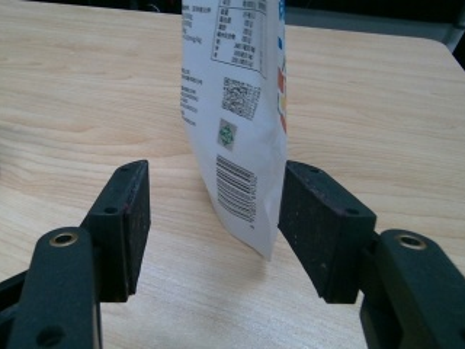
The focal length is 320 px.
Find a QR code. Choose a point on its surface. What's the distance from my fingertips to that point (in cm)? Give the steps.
Where the fingertips would meet: at (214, 192), depth ≈ 11.2 cm
QR code: at (240, 96), depth ≈ 13.7 cm
Forward = object depth − fingertip depth = 13.7 − 11.2 = 2.5 cm
Right of the fingertips ≈ 1.3 cm
Down from the fingertips ≈ -4.0 cm
Straight-line distance = √(forward² + right² + down²) = √(2.5² + 1.3² + (-4.0)²) = 4.9 cm
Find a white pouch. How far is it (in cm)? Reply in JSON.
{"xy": [234, 67], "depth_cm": 13.6}
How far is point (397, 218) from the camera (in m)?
0.186
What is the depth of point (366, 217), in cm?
7.2
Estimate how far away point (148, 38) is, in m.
0.424
